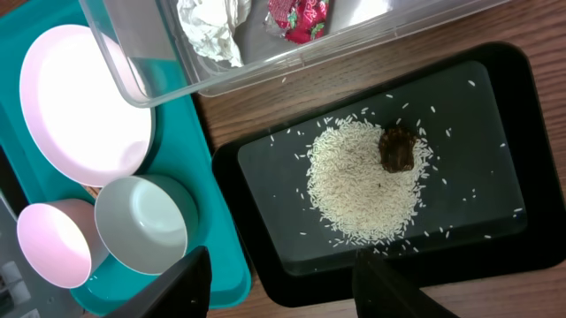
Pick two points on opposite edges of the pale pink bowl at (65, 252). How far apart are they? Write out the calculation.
True size ~ 11.4 cm
Opposite edges: (49, 203), (76, 286)
Size in pixels = sqrt((76 - 49)**2 + (286 - 203)**2) = 87 px
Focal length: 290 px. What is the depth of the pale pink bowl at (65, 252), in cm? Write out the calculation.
Distance from the camera = focal length * true size / size in pixels = 290 * 11.4 / 87 = 38.0 cm
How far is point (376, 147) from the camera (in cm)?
27.3
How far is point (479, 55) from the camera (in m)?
0.225
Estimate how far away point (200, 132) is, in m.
0.308
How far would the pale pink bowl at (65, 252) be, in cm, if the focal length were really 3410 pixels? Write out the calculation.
Distance from the camera = focal length * true size / size in pixels = 3410 * 11.4 / 87 = 446.8 cm
